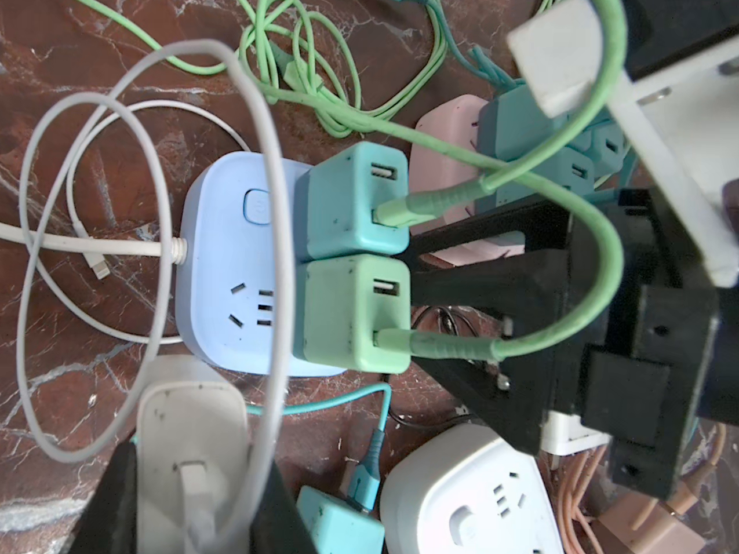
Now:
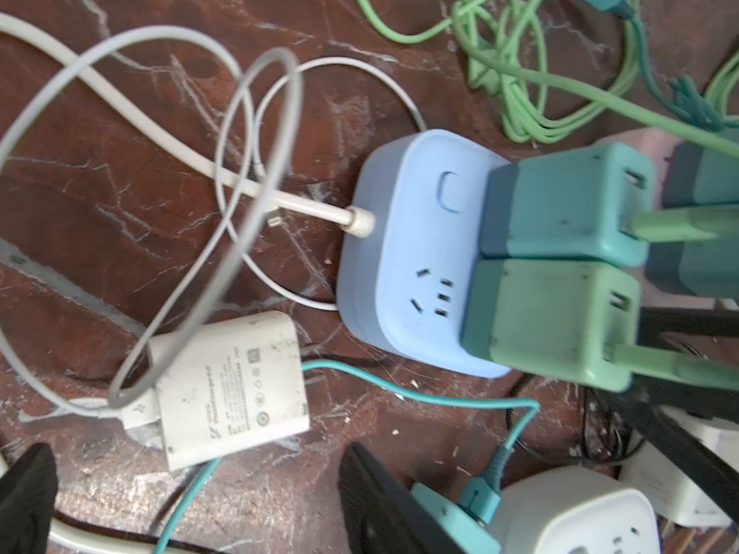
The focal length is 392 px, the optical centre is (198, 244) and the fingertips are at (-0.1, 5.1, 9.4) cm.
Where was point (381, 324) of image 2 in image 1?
[202, 347]
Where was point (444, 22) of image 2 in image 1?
[243, 46]
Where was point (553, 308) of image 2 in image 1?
[336, 304]
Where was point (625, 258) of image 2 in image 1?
[385, 245]
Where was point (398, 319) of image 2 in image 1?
[217, 338]
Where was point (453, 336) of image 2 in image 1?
[285, 342]
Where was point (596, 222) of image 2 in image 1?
[353, 218]
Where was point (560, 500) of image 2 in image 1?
[438, 467]
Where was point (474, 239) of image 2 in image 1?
[290, 245]
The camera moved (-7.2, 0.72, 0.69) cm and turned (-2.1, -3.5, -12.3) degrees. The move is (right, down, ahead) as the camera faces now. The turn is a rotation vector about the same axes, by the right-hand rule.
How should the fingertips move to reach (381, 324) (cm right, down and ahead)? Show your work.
In image 1: (202, 347)
Lens distortion: small
Corrected for the turn = (202, 347) rotated by (2.1, 3.5, 12.3) degrees = (205, 333)
Disparity in x = 205 - 381 = -176 px
Pixels from centre = 205 - 198 = 7 px
Depth = (focal length * move right - pixels from centre * move ahead) / disparity = (392 * (-7.2) - 7 * 0.69) / (-176) = (-2822.4 - 4.83) / (-176) = -2827.23 / (-176) = 16.1 cm
Right of the camera: about 7.5 cm
Down from the camera: about 3.1 cm
Offset = (right, down, depth) - fingertips = (7.5, 3.1, 16.1) - (-0.1, 5.1, 9.4) = (7.6, -2.0, 6.7) cm
Would the fingertips close on that exact spot? no
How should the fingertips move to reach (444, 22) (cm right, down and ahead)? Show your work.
In image 1: (243, 46)
Lens distortion: small
Corrected for the turn = (243, 46) rotated by (2.1, 3.5, 12.3) degrees = (313, 42)
Disparity in x = 313 - 444 = -131 px
Pixels from centre = 313 - 198 = 115 px
Depth = (focal length * move right - pixels from centre * move ahead) / disparity = (392 * (-7.2) - 115 * 0.69) / (-131) = (-2822.4 - 79.35) / (-131) = -2901.75 / (-131) = 22.2 cm
Right of the camera: about 14.0 cm
Down from the camera: about -11.8 cm
Offset = (right, down, depth) - fingertips = (14.0, -11.8, 22.2) - (-0.1, 5.1, 9.4) = (14.1, -16.9, 12.8) cm
Would the fingertips close on that exact spot? no
